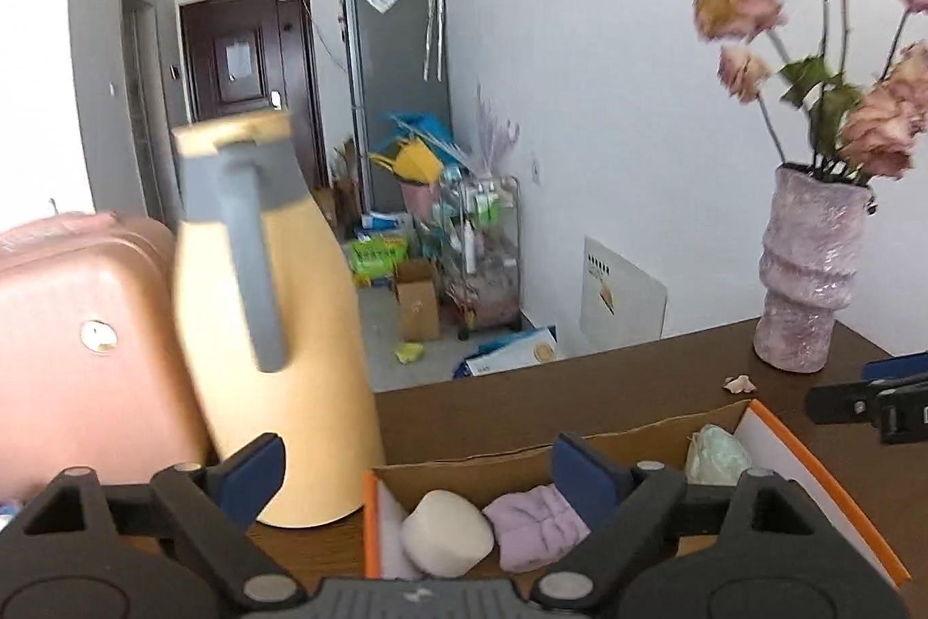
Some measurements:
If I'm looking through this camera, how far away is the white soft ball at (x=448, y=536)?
0.309 meters
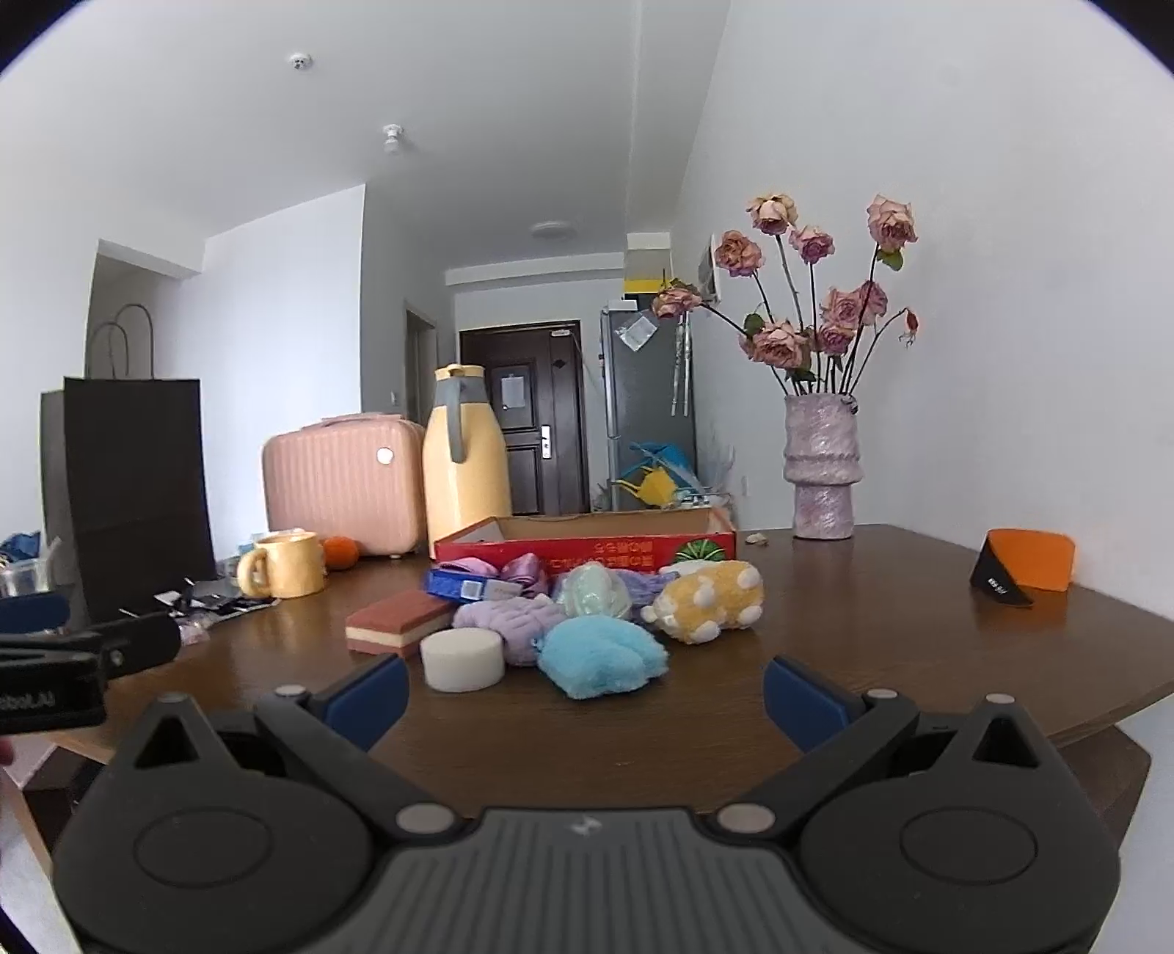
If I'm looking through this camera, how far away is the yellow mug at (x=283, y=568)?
0.627 meters
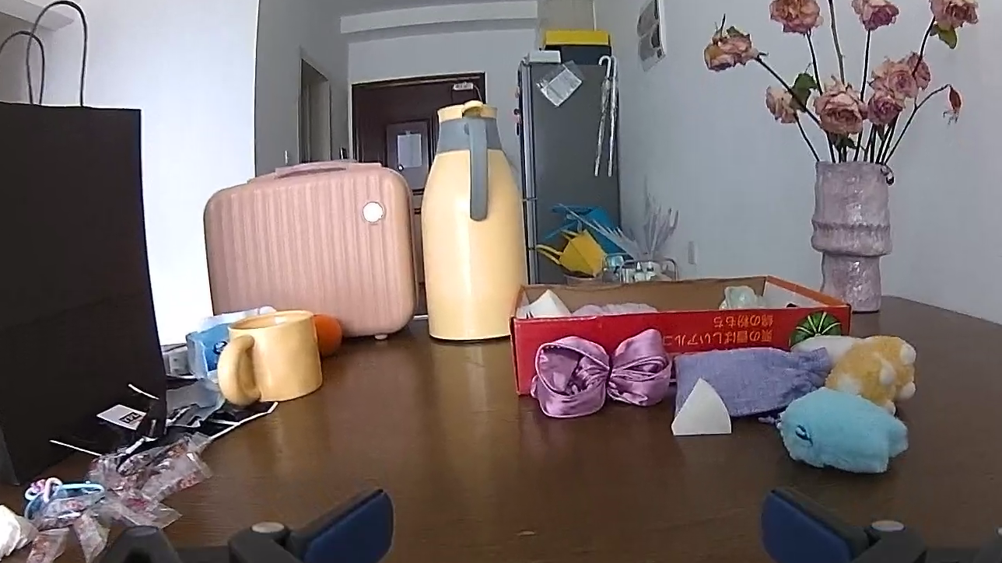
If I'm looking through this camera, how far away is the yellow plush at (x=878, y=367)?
0.390 meters
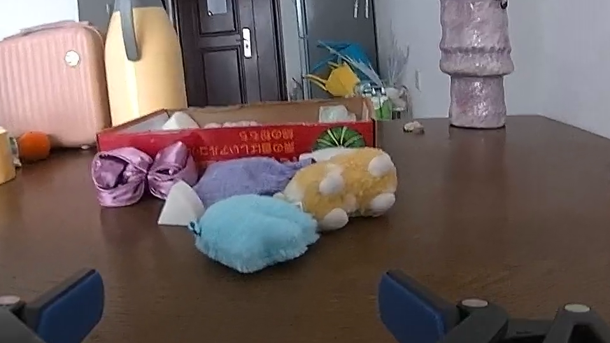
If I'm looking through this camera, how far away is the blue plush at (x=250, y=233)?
0.313 meters
